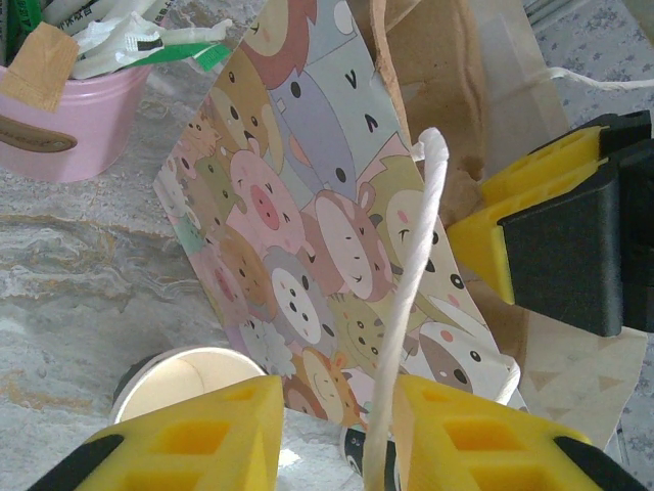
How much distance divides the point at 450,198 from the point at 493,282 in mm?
42

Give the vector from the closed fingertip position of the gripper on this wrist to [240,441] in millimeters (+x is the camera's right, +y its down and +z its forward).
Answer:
(-16, -5, -31)

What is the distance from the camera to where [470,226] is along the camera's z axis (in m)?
0.159

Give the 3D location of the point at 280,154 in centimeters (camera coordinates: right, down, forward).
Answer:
(-2.4, -4.2, 18.3)

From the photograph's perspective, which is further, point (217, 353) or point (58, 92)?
point (217, 353)

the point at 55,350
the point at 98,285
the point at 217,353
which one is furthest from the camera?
the point at 98,285

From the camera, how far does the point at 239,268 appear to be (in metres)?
0.283

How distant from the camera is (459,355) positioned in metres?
0.161

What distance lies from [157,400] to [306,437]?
0.150 meters

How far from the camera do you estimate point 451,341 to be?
16.0 cm

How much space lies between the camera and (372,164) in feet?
0.471

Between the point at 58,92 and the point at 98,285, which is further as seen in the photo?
the point at 98,285

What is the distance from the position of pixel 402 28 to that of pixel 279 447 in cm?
19.3

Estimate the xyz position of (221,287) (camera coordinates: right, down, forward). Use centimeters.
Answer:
(-9.0, 3.4, 32.6)

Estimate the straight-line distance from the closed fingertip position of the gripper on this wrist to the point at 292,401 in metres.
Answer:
0.255

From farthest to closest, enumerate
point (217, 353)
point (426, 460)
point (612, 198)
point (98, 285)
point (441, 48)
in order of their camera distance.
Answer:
point (98, 285), point (217, 353), point (441, 48), point (612, 198), point (426, 460)

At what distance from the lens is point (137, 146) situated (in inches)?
13.22

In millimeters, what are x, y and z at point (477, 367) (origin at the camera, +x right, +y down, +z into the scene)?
(57, 47, 156)

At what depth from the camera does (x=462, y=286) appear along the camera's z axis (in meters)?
0.138

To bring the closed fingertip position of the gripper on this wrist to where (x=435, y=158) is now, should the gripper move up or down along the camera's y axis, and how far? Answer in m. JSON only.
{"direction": "up", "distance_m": 0.060}

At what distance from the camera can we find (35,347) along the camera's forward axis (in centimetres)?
27.8

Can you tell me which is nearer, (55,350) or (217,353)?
(217,353)

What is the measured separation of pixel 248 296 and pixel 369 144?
187 mm

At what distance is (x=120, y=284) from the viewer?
0.313 meters

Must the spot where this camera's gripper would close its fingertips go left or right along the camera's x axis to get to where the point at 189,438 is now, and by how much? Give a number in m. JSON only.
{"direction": "left", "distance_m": 0.027}

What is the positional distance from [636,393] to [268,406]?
86.2 cm

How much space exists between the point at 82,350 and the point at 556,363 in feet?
1.014
